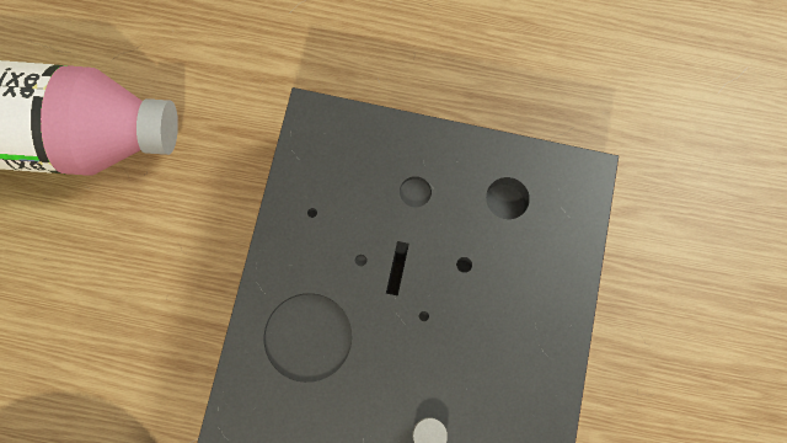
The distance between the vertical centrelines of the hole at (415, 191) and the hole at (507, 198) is 0.046m.
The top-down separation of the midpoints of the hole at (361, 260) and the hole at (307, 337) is 0.045m.
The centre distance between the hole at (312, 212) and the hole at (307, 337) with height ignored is 0.061m.
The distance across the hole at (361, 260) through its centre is 0.006m.
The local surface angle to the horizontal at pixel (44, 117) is 18 degrees.
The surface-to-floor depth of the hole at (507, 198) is 0.013m.
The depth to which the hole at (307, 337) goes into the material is 0.004m.
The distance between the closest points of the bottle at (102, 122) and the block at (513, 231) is 0.066m.
